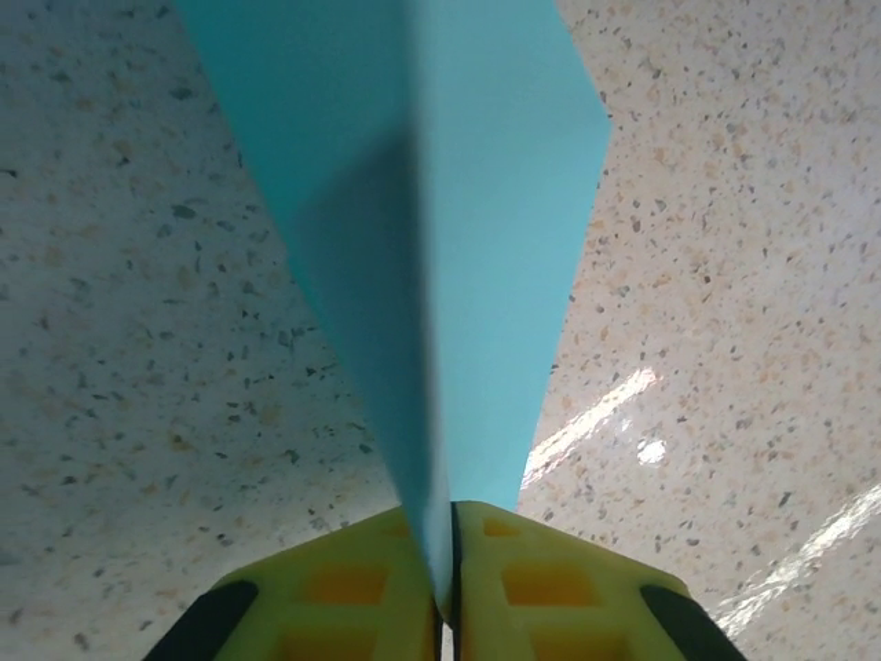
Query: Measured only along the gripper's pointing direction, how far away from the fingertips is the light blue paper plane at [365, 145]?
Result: 4.8 centimeters.
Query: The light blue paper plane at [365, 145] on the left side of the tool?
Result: yes
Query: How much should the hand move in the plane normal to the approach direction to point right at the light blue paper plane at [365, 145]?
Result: Left: 1.8 centimeters / up: 5.6 centimeters.
